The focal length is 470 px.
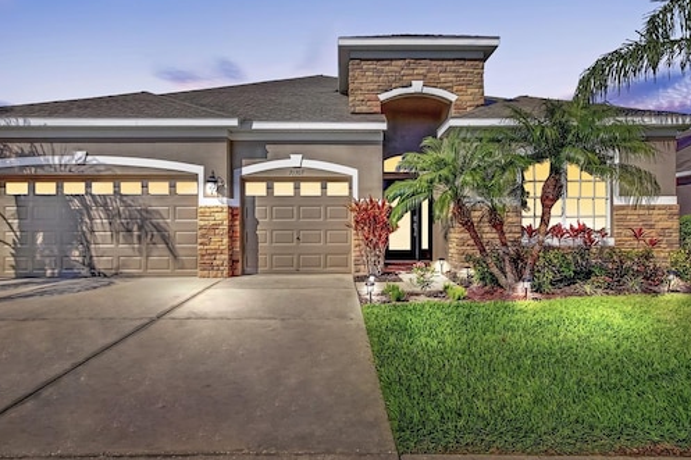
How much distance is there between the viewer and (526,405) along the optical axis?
4.38 m

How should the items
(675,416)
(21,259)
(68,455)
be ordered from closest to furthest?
(68,455)
(675,416)
(21,259)

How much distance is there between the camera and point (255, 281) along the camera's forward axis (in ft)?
36.9

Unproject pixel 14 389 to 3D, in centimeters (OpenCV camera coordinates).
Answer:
(-336, 162, 465)

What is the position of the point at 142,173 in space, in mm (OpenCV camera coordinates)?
(-5209, -1466, 11693)

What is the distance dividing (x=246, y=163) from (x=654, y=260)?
33.3 ft

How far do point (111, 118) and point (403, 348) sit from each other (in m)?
9.36

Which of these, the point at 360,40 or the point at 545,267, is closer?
the point at 545,267

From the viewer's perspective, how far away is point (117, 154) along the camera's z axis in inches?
456

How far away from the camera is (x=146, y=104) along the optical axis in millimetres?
12327

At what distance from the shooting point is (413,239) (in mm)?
14414

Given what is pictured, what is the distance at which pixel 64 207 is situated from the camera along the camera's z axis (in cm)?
1172

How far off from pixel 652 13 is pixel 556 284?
18.2 feet

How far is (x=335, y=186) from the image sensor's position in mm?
12585

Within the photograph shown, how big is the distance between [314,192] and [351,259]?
2.01m

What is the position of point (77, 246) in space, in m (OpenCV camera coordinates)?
(-6.93, 0.43, 11.75)

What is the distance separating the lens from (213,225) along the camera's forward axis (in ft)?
38.2

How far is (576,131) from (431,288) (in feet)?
13.6

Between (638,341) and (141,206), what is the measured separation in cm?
1073

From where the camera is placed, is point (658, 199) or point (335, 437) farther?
point (658, 199)

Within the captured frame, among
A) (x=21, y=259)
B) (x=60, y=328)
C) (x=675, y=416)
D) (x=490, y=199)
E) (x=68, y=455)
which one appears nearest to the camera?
(x=68, y=455)

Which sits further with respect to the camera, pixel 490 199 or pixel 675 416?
pixel 490 199

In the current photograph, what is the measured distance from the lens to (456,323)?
7128mm
